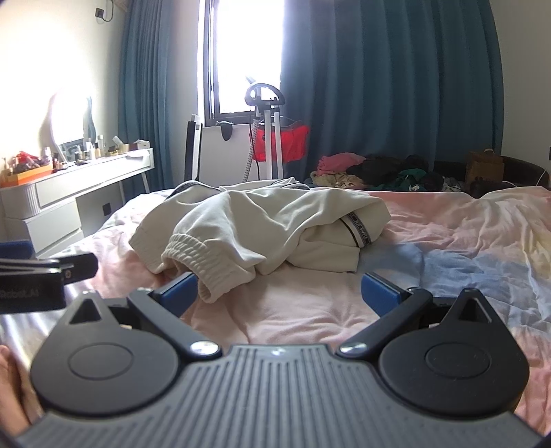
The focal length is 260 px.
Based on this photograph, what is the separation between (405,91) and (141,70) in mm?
2149

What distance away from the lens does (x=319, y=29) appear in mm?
1405

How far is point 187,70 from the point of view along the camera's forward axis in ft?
5.855

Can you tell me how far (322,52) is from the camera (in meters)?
1.464

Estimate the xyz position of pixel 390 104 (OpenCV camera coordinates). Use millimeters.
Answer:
(723, -752, 1476)

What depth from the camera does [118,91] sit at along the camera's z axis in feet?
5.925

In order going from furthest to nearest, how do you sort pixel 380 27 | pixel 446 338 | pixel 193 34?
pixel 193 34 → pixel 380 27 → pixel 446 338

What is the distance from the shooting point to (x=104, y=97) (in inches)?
65.35

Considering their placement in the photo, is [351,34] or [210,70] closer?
[351,34]

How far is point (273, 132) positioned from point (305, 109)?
0.437 metres

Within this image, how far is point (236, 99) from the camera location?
182.9cm

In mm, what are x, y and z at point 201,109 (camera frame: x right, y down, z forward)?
(-656, -875, 1883)

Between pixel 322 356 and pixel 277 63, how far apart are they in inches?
78.45

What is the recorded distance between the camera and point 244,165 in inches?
75.22

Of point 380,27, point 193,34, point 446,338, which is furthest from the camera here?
point 193,34

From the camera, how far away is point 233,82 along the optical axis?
5.898 ft

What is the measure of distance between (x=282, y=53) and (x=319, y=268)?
1.660 meters

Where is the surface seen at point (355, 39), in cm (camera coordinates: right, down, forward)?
(50.5, -121.2, 138.0)

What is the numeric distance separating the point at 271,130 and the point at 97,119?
156.8 centimetres

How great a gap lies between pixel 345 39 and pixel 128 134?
1.879 meters

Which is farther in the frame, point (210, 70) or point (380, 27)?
point (210, 70)

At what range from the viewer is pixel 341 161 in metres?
1.528

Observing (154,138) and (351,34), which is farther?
(154,138)
